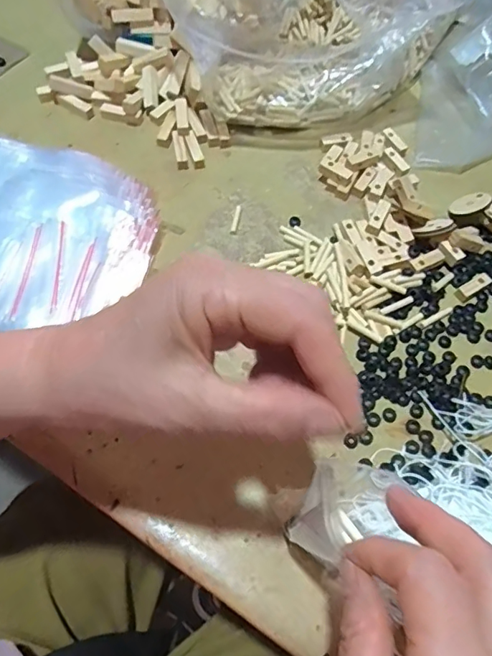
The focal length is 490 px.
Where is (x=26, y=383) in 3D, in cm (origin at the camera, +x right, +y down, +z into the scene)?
(-8.8, 2.2, 19.5)

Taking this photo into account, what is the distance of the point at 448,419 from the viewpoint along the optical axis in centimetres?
35.7

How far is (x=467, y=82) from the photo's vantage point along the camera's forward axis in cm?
49.3

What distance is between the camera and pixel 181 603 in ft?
1.610

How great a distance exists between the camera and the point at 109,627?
0.431m

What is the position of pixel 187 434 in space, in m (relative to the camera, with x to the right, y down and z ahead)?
(-0.041, 0.074, 0.340)

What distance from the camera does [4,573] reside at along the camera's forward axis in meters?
0.402

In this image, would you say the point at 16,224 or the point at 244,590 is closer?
the point at 244,590

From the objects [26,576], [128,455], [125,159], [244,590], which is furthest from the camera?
[125,159]

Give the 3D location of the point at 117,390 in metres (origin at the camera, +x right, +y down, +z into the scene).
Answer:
(-0.049, 0.024, 0.186)

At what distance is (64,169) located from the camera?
1.441 ft

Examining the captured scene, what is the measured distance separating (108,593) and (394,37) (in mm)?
560

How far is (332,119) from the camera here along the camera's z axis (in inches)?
19.51

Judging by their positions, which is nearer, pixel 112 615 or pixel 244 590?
pixel 244 590

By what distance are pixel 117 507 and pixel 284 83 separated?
1.366 feet

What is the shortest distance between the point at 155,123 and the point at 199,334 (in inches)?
14.96

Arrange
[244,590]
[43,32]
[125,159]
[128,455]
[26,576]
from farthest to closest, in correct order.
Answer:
1. [43,32]
2. [125,159]
3. [26,576]
4. [128,455]
5. [244,590]

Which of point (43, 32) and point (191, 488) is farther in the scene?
point (43, 32)

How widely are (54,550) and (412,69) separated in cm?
58.5

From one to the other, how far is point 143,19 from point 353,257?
335 mm

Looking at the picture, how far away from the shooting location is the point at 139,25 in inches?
19.83

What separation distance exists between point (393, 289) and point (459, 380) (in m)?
0.087

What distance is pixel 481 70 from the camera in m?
0.487
